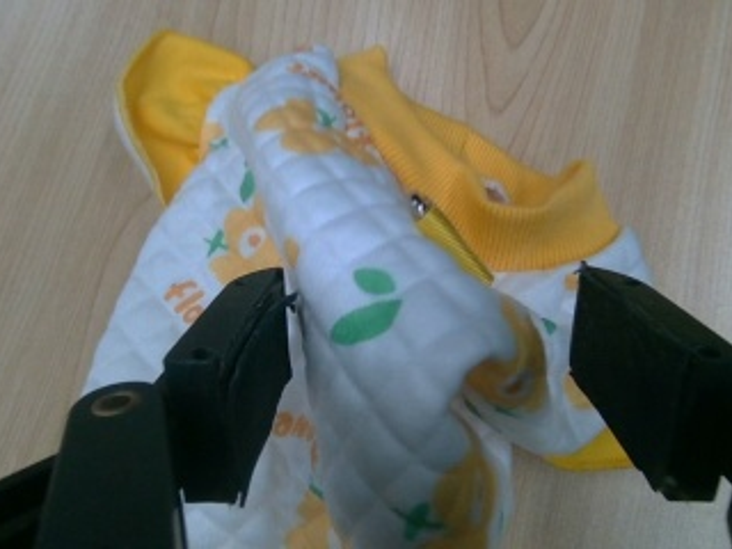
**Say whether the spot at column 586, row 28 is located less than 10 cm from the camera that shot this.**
No

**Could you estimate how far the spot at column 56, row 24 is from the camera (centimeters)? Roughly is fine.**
20 cm

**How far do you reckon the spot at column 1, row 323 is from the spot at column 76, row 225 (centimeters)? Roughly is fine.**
4 cm

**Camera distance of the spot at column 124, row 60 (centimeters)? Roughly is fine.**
20 cm

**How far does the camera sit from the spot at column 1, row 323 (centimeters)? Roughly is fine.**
19 cm

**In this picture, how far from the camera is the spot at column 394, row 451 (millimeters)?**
76 mm

